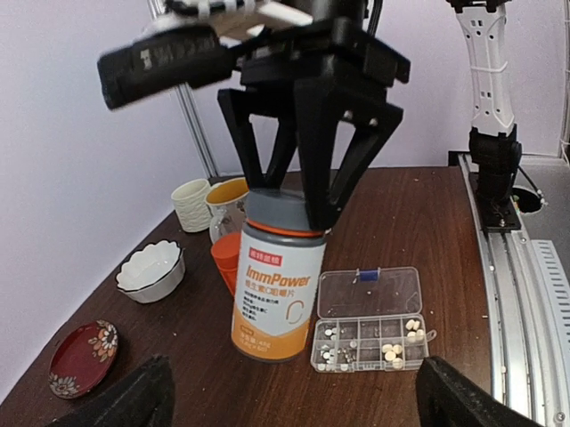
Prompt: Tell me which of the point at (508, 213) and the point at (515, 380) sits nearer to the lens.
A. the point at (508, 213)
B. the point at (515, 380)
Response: B.

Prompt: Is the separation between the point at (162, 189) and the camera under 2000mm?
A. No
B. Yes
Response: B.

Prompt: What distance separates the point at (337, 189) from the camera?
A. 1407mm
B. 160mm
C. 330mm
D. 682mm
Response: B.

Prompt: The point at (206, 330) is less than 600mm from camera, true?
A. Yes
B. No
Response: A.

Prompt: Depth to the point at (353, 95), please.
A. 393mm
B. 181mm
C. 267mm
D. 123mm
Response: D.

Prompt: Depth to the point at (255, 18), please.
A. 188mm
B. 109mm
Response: B.

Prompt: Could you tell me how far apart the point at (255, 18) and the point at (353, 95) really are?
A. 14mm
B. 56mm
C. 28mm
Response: B.

